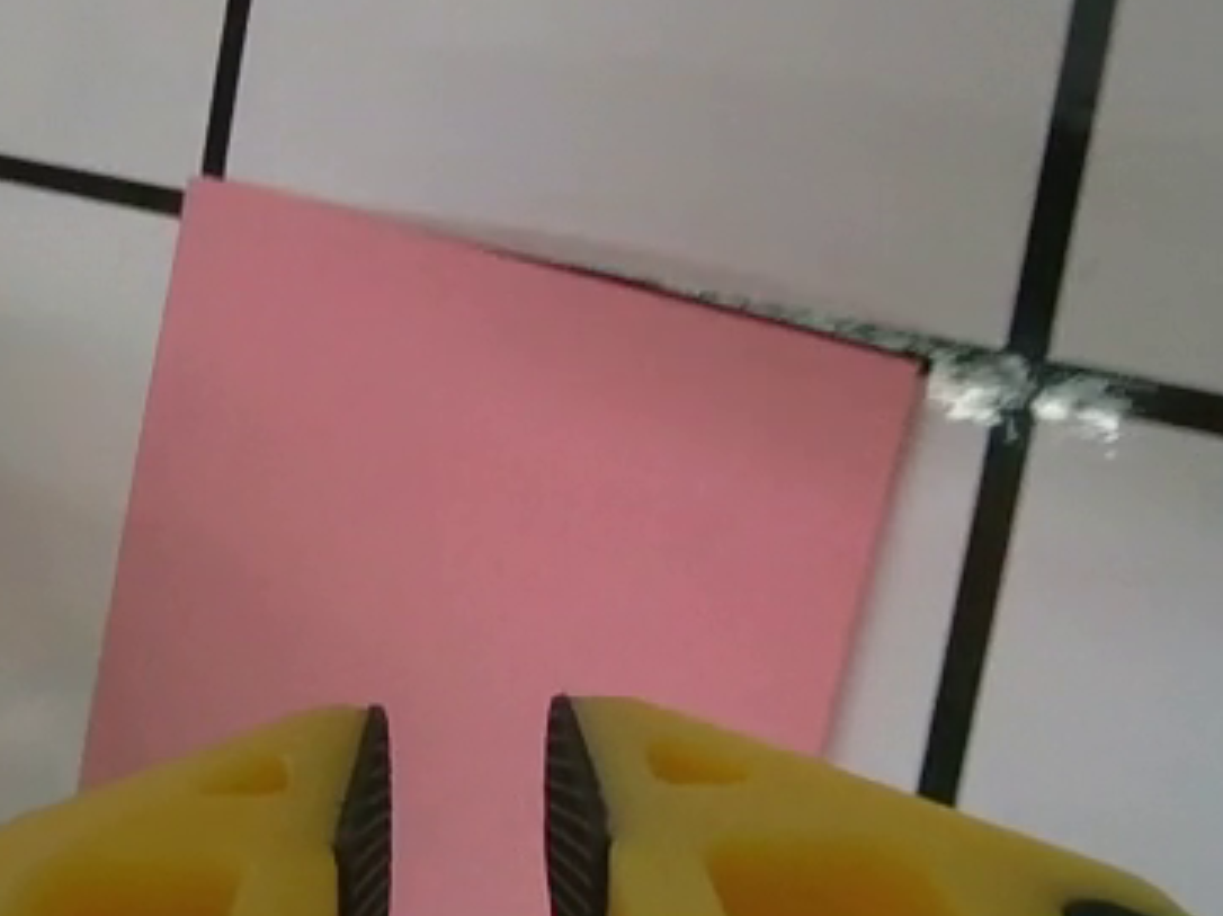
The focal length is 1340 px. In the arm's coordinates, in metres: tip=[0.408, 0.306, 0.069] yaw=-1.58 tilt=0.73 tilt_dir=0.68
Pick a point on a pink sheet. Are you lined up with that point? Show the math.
Pink sheet: pixel (454, 485)
Going straight down, the gripper lands at: (723, 637)
Error right in the picture ≈ -0.032 m
Error up in the picture ≈ 0.015 m
Picture right, in the arm's axes = (cos(yaw), sin(yaw)) = (cos(-1.58), sin(-1.58)) = (-0.009, -1.000)
Picture up, in the arm's axes = (-sin(yaw), cos(yaw)) = (1.000, -0.009)
Move = error right × picture right + error up × picture up = -0.032 × (-0.009, -1.000) + 0.015 × (1.000, -0.009) = (0.015, 0.032) m
New position = tip + move = (0.408, 0.306) + (0.015, 0.032) = (0.423, 0.338) m
Distance to move = √(0.015² + 0.032²) = 0.035 m
Lined up (within 0.02 m)? 0.035 ≥ 0.02, so no
